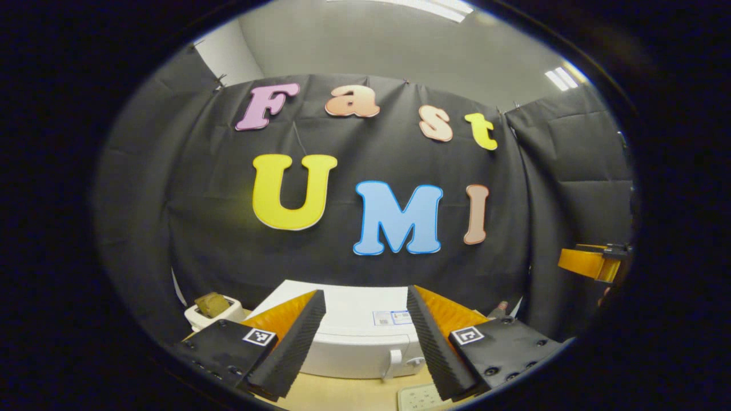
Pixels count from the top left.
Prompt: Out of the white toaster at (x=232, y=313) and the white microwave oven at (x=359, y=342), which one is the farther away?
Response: white toaster

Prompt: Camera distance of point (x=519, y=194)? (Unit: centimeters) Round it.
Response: 80

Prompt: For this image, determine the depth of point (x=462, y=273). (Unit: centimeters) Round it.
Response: 75

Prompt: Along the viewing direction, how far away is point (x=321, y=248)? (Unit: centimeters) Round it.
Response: 67

